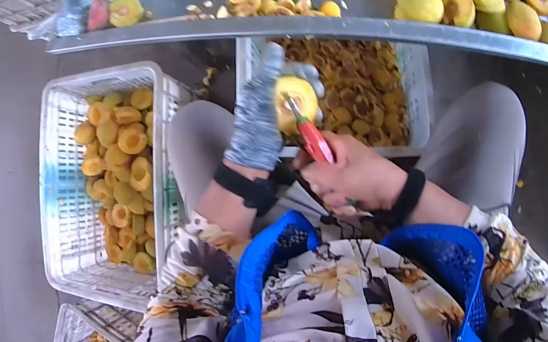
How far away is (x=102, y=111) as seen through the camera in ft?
2.530

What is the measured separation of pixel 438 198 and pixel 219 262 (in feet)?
0.778

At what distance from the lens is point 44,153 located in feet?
2.202

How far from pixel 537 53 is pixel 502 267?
0.316 meters

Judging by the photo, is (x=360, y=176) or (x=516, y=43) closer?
(x=360, y=176)

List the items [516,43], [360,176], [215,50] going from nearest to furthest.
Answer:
[360,176], [516,43], [215,50]

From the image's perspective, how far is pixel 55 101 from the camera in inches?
27.62

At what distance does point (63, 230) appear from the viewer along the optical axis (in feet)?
2.390

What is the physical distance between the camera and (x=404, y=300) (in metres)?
0.256

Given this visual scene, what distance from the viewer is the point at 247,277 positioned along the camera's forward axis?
0.846ft

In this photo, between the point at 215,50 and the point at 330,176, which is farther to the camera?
the point at 215,50

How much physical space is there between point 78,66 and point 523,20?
3.974 feet

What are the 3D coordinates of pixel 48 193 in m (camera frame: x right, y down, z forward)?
(-0.549, 0.065, 0.689)

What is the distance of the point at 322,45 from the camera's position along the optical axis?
0.767 m

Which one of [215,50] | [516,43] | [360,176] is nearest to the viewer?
[360,176]

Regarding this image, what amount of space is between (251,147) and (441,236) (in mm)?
218

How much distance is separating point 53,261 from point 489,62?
128.6 cm

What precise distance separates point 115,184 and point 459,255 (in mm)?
739

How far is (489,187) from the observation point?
40.3cm

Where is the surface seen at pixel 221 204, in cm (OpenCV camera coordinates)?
(-5.5, 3.6, 35.2)

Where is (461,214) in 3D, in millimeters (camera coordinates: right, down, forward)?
(193, 46, 304)

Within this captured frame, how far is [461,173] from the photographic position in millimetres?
422
